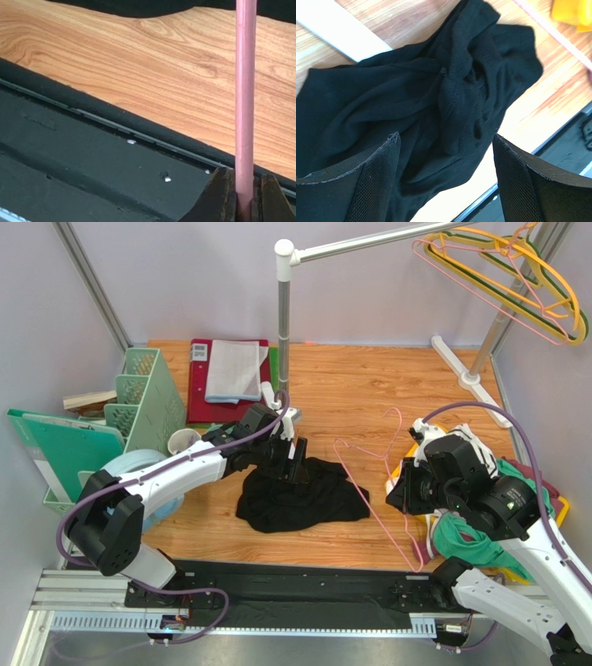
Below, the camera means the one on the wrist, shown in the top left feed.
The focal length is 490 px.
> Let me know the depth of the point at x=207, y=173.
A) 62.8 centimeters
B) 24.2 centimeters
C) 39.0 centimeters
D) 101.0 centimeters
C)
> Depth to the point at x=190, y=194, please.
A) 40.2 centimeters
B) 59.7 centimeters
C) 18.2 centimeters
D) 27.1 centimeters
A)
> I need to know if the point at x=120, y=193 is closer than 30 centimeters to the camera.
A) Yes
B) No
B)
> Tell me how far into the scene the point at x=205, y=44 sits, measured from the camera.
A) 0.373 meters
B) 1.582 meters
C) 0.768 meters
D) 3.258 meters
A)
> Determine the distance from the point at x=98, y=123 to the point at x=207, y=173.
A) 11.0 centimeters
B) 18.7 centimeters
A)
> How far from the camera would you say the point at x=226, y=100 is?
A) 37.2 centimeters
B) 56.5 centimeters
A)
